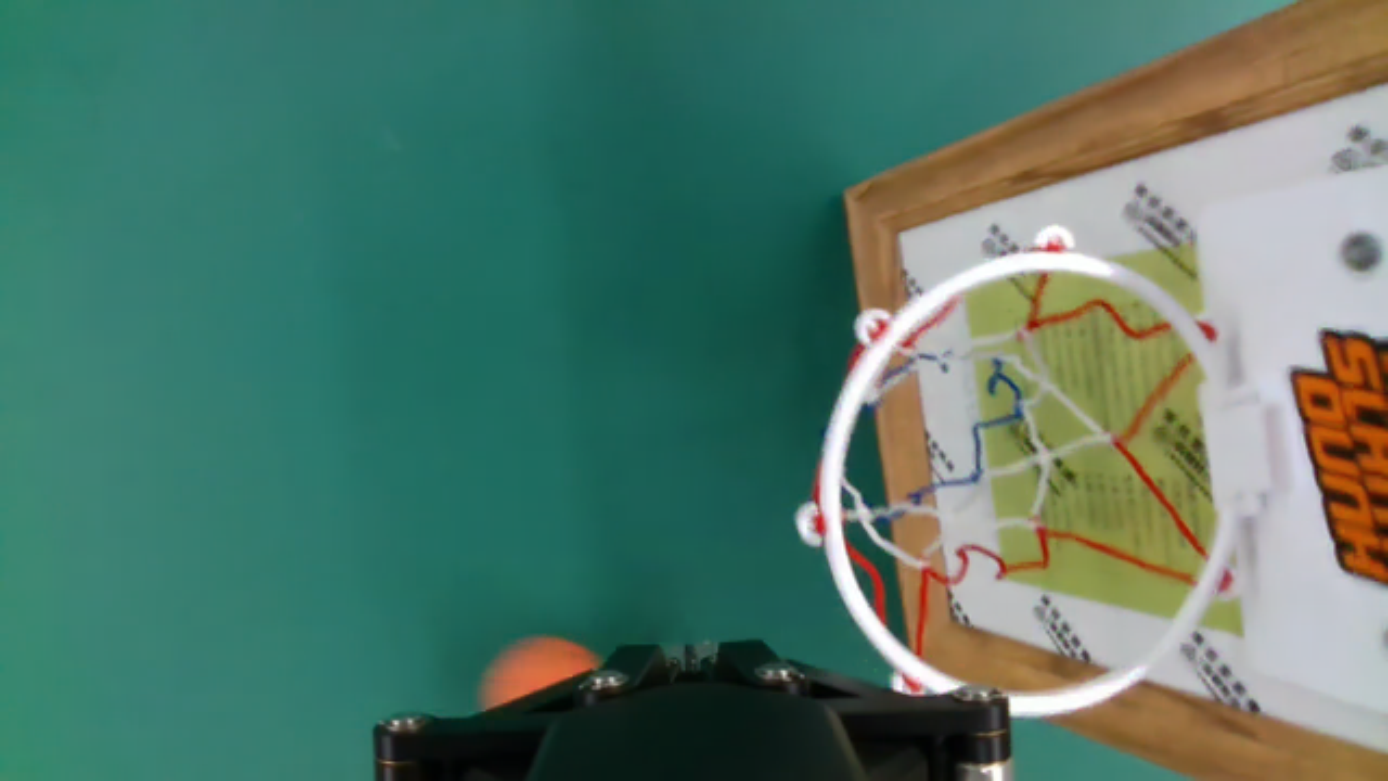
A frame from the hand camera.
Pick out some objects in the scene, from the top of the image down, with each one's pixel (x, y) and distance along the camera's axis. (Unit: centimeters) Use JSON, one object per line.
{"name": "wooden framed board", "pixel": [1295, 94], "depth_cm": 30.2}
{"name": "mini basketball hoop", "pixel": [888, 352], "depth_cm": 30.9}
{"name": "orange ball", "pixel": [532, 664], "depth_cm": 53.3}

